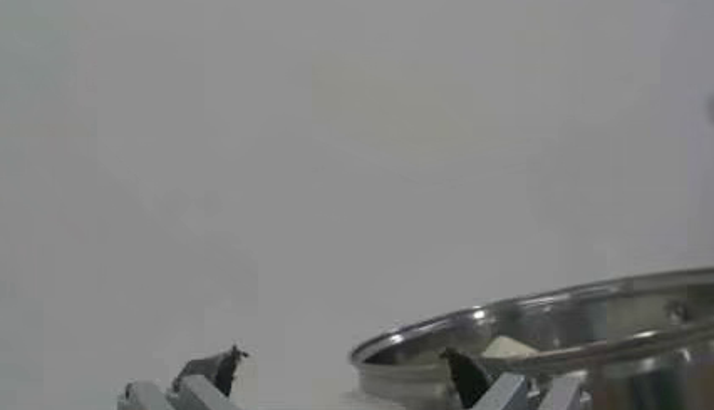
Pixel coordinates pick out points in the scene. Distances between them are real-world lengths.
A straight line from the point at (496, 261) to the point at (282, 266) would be twenty-nine centimetres long.
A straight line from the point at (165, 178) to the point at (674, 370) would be fifty-eight centimetres long.
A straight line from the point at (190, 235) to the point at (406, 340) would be thirty-three centimetres long.
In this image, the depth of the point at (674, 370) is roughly twenty-six centimetres.
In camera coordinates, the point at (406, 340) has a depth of forty-eight centimetres.
